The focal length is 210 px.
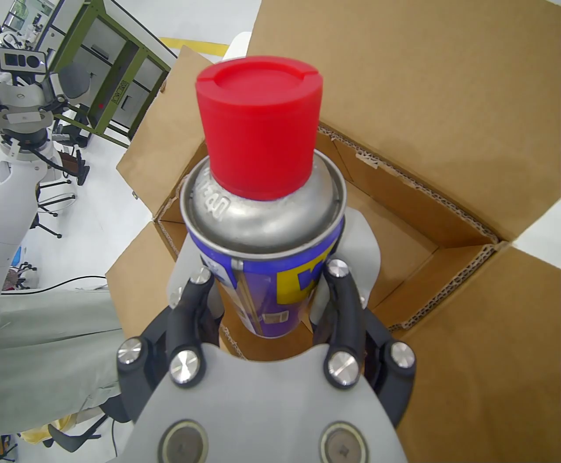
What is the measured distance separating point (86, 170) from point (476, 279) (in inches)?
126.92

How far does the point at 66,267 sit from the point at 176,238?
9.516ft

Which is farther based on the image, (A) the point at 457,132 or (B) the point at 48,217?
(B) the point at 48,217

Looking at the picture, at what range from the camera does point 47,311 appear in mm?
493

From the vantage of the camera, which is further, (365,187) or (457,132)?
(365,187)

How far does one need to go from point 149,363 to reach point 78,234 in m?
2.974

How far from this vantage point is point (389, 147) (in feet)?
0.498

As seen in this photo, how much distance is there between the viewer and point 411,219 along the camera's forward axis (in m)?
0.239

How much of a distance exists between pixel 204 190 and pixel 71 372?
73.3 centimetres

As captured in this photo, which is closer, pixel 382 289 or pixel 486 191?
pixel 486 191

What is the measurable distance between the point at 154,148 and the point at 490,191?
37.6cm

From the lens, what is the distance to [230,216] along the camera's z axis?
7.0 cm

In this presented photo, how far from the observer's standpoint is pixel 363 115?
6.30 inches

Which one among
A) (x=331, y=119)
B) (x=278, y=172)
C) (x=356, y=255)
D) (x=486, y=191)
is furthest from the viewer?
(x=331, y=119)

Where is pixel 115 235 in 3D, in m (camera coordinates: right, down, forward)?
(-1.418, 0.123, 1.854)

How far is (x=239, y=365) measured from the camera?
5.7cm

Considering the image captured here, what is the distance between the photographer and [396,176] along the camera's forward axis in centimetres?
15.5

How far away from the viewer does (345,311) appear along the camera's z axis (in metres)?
0.071

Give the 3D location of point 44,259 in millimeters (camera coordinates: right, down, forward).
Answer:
(-2975, 494, 2540)

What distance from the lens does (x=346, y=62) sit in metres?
0.160

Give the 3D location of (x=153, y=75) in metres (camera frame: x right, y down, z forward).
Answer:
(-0.934, -1.151, 1.584)

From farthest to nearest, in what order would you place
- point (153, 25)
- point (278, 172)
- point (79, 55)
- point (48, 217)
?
point (48, 217) > point (153, 25) > point (79, 55) > point (278, 172)

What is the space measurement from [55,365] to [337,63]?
0.802 metres
